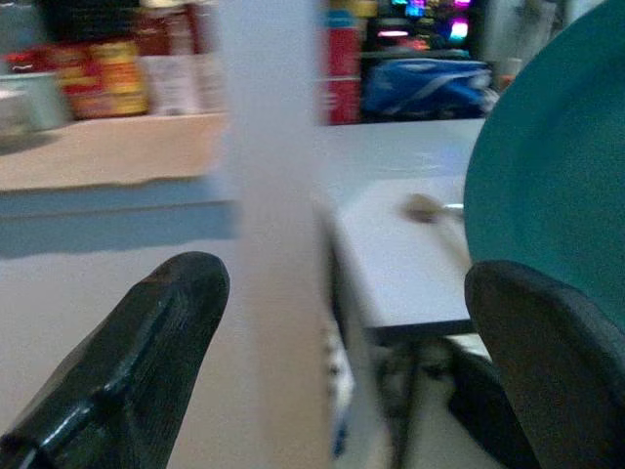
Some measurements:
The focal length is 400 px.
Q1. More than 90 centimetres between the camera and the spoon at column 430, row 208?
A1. no

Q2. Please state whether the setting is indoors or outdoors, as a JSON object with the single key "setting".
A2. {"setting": "indoors"}

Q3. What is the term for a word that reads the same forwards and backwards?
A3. A palindrome

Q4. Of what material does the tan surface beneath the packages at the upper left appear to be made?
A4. Possibly wood or cardboard

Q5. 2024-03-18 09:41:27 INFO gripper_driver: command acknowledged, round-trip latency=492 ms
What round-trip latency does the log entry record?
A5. The log entry records a round-trip latency of 492 ms.

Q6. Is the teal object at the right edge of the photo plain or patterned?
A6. The visible part of the teal object is plain, with no evident pattern.

